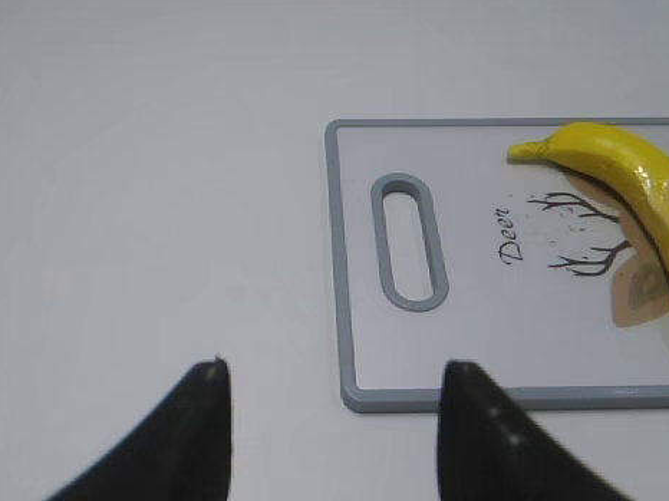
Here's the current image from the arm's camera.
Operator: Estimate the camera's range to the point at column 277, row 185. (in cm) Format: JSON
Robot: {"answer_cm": 48.2}
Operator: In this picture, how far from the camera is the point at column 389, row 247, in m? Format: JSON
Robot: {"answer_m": 0.445}
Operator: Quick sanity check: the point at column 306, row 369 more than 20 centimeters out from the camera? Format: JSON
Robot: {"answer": true}
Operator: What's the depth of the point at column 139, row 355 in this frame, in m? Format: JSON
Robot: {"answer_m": 0.393}
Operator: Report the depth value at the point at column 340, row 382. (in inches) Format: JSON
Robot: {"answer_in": 15.1}
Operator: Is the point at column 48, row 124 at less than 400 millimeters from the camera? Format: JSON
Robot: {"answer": false}
